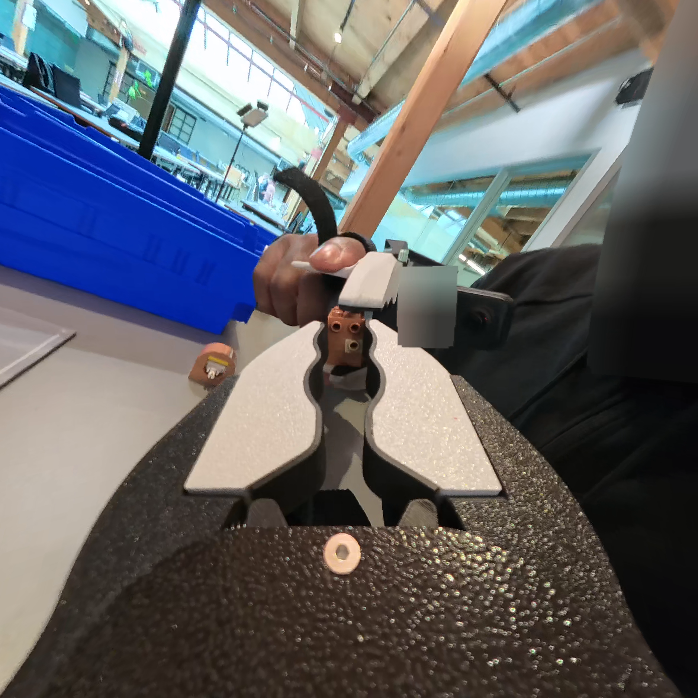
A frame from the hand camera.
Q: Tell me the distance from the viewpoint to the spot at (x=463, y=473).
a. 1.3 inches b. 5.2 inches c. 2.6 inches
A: c.
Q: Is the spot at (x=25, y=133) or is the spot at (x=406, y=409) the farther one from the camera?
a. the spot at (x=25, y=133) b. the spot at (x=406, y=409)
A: a.
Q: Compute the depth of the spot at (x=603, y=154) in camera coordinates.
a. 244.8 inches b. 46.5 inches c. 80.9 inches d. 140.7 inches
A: c.
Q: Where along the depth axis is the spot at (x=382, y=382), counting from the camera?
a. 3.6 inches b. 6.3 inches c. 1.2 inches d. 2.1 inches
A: a.
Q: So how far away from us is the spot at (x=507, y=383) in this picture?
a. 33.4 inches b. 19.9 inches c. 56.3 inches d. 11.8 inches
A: d.
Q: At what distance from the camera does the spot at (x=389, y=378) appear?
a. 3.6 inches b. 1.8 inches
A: a.
